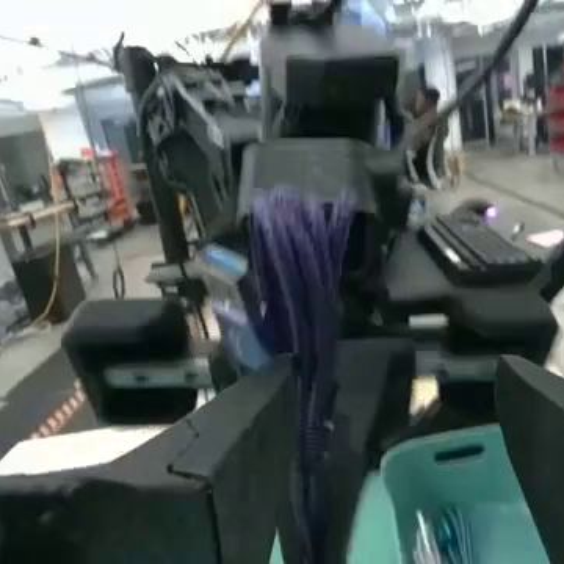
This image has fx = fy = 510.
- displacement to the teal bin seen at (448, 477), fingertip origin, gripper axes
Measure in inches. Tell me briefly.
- Shift 3.2 inches to the right, 11.3 inches down and 12.0 inches forward.
